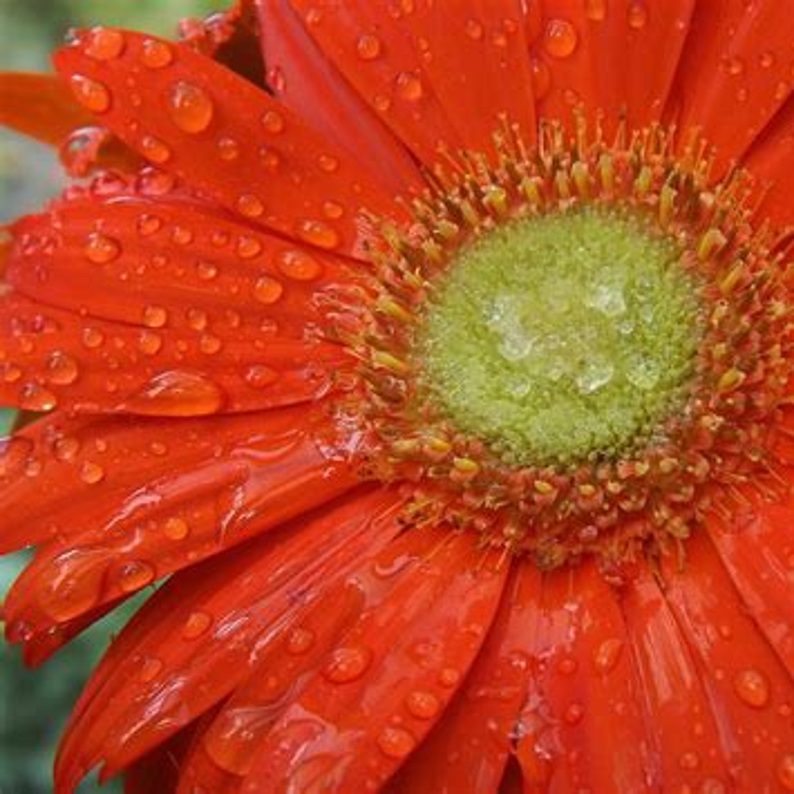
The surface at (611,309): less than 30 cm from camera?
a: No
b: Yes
b
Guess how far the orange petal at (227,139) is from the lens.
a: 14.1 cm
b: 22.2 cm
a
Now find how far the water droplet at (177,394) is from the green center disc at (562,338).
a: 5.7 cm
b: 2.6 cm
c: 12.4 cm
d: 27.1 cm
b
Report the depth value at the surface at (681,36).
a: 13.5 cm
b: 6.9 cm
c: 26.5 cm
a
